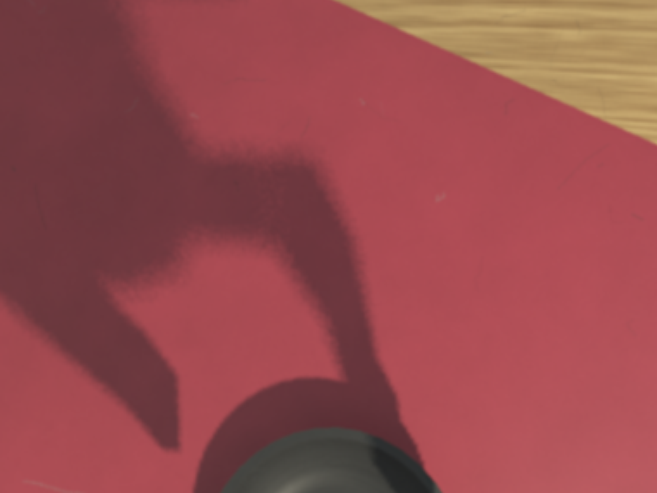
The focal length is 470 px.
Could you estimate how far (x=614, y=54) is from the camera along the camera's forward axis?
0.196 meters

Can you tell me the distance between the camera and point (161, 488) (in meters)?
0.161

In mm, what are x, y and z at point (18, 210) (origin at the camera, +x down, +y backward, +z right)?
(-13, -218, -133)

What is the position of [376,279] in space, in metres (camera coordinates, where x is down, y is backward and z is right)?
(0.014, -0.177, 0.018)

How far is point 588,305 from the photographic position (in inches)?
6.28

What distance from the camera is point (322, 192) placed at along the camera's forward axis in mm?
195

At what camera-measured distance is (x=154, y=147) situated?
0.218 metres

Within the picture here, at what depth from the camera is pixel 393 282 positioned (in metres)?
0.175

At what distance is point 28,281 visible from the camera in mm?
203

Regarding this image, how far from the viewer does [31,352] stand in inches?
7.50

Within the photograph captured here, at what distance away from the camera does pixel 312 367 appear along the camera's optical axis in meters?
0.168
